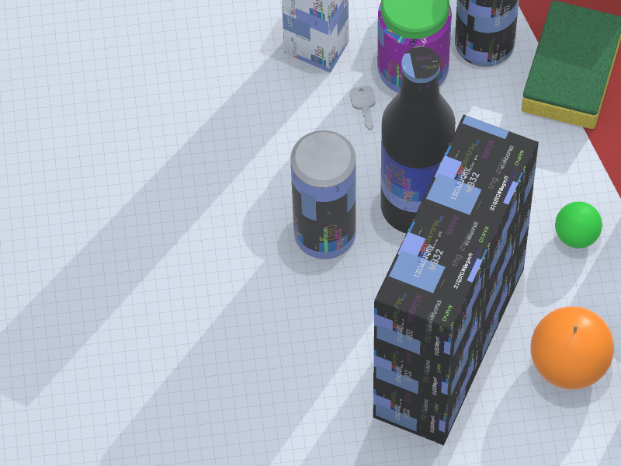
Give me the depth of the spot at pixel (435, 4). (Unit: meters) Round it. 2.3 meters.
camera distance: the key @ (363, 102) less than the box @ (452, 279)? No.
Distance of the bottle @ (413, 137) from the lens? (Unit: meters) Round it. 2.2 meters.
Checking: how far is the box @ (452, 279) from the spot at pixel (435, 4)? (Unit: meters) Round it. 0.3 meters.
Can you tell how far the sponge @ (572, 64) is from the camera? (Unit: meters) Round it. 2.4 meters.
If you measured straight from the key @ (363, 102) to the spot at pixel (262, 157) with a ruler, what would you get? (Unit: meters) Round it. 0.1 meters.
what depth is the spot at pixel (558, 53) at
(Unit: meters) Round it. 2.4 meters.
